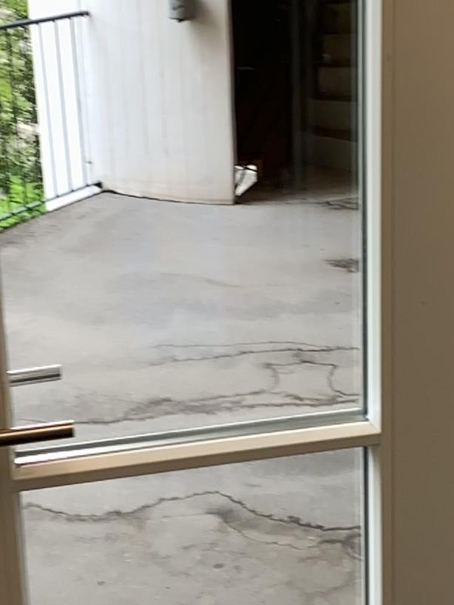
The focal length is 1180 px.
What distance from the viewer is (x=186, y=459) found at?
1.42m

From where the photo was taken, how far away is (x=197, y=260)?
412 cm

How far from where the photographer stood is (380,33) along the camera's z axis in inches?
53.4

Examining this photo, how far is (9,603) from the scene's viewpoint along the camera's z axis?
1.50 metres

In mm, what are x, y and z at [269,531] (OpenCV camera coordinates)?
(111, 597, 3119)

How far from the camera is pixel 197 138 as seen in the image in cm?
400

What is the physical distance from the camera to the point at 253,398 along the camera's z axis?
3981 mm

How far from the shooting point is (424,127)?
139cm

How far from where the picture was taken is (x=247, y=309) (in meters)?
4.19

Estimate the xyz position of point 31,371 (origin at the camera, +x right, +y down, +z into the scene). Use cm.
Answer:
(-68, 24, 409)

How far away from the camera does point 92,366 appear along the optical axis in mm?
4135
